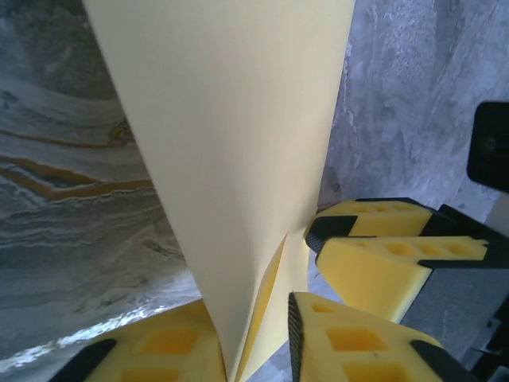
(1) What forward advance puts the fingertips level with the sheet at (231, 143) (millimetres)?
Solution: approximately 11 mm
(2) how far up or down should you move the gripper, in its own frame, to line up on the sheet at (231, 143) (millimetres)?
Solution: up 47 mm
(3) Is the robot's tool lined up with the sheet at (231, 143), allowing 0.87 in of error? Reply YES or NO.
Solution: NO
